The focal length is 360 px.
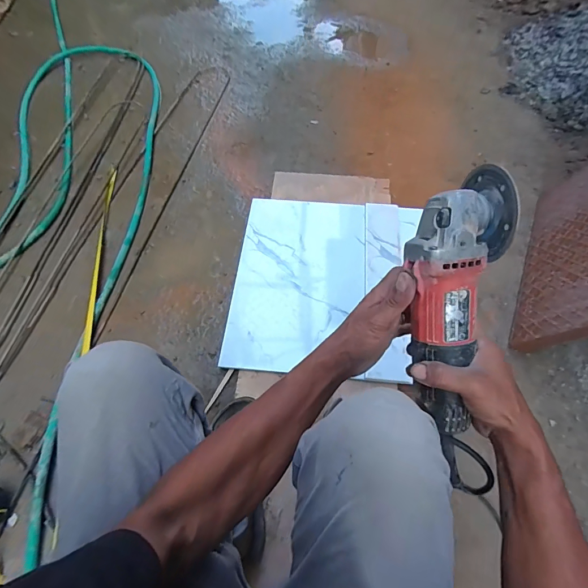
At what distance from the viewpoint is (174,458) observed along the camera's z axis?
1.169 feet

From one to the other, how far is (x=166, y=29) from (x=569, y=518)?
2.06 metres

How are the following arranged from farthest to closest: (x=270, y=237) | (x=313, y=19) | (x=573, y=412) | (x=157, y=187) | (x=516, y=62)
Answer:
(x=313, y=19) > (x=516, y=62) > (x=157, y=187) > (x=270, y=237) > (x=573, y=412)

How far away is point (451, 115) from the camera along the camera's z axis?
1.24 meters

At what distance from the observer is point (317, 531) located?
11.53 inches

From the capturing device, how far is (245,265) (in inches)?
36.04

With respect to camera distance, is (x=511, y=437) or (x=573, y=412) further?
(x=573, y=412)

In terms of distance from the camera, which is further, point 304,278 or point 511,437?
point 304,278

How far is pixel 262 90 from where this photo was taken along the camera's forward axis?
1341 millimetres

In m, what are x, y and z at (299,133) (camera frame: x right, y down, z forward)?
(0.017, -0.544, 1.205)

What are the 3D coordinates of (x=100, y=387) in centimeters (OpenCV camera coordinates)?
(-17.8, 8.6, 33.2)

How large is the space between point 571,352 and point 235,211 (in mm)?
894

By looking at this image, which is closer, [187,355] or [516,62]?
[187,355]

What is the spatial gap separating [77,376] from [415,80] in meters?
1.50

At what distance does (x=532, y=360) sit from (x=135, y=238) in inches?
40.84

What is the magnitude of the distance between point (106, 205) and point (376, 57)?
1187 millimetres

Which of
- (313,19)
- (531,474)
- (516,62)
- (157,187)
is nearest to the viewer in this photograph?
(531,474)

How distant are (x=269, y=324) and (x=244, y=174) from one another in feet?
1.77

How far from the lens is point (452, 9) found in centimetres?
154.6

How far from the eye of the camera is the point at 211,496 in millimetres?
321

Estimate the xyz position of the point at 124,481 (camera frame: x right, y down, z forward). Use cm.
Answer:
(-15.2, 16.9, 32.4)

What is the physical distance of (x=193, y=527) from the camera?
310 millimetres

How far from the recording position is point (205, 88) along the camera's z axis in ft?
4.43
